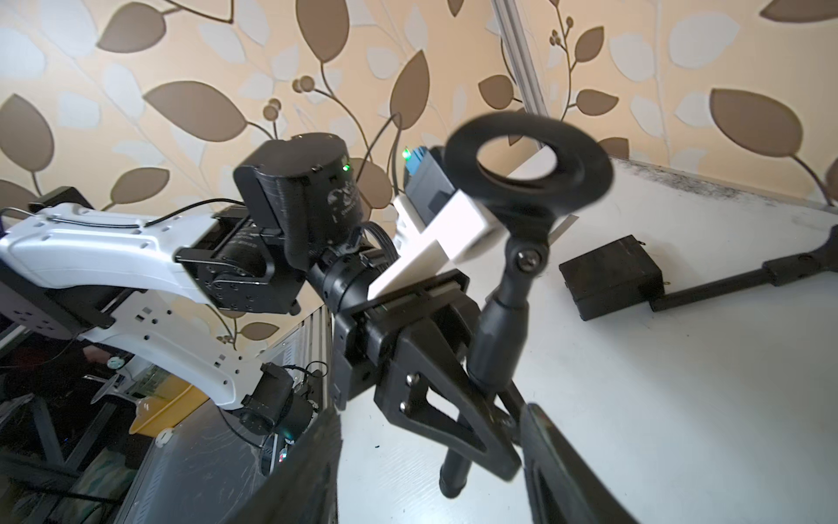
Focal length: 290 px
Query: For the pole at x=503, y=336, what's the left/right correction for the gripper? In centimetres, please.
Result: Should be 3.5 centimetres right.
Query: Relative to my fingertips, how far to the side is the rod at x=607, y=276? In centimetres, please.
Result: About 22.7 centimetres right, I think.
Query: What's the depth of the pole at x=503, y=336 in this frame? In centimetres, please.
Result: About 13.5 centimetres.
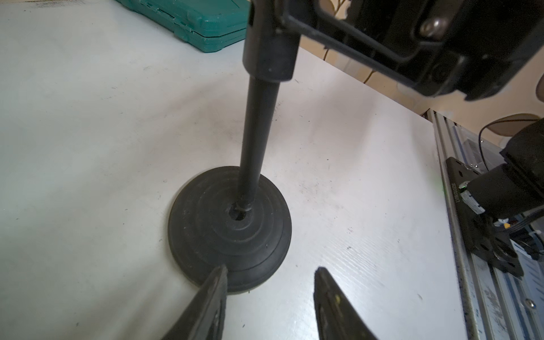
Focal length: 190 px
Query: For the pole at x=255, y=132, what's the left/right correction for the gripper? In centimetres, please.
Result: Should be 0.9 centimetres left.
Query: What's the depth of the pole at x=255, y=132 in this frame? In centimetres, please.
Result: About 10.7 centimetres.
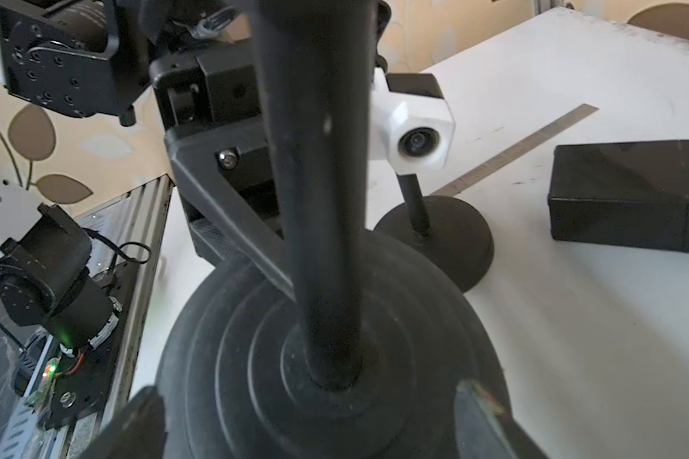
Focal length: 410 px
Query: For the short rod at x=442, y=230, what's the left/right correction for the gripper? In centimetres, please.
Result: Should be 12.7 centimetres right.
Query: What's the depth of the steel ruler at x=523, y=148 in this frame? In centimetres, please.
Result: About 44.1 centimetres.
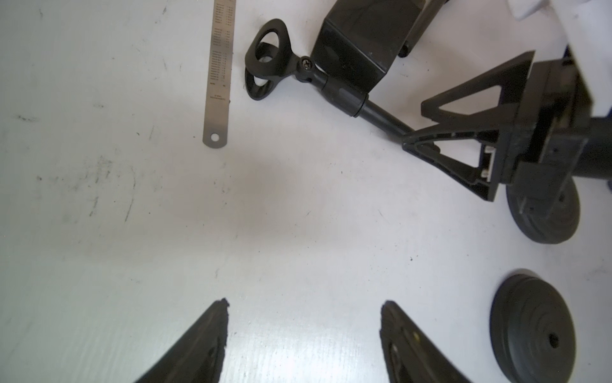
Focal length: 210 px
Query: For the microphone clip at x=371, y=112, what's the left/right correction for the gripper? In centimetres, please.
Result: Should be 6.5 centimetres right.
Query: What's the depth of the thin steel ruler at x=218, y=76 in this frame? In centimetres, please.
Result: About 19.1 centimetres.
